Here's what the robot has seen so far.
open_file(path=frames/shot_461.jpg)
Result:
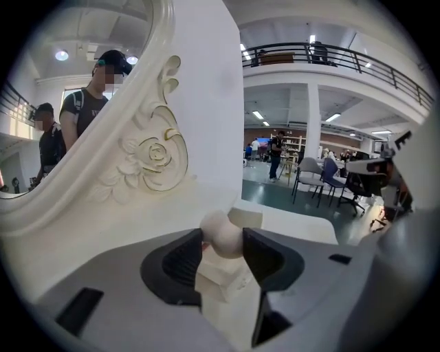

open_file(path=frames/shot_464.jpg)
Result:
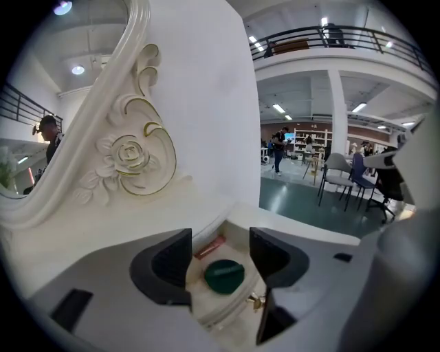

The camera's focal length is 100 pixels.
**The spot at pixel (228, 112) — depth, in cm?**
The spot at pixel (228, 112) sits about 35.6 cm away.

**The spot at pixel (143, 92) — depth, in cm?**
About 12.8 cm.

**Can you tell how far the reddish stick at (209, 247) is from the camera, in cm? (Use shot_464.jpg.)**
Estimated at 16.4 cm.

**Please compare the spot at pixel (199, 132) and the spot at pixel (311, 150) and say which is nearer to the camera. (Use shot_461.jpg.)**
The spot at pixel (199, 132) is the nearer one.

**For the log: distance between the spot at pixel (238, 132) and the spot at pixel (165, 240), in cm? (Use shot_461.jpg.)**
I get 65.4 cm.

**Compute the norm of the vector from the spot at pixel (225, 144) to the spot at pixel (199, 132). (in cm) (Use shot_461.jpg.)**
About 18.8 cm.

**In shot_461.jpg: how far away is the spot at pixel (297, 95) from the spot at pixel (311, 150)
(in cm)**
It's about 166.8 cm.

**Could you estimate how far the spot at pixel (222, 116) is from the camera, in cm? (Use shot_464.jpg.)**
The camera is 33.7 cm from the spot at pixel (222, 116).

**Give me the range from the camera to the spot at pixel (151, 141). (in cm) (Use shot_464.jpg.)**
Around 16.2 cm.

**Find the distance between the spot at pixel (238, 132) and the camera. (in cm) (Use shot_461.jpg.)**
Depth: 61.6 cm.

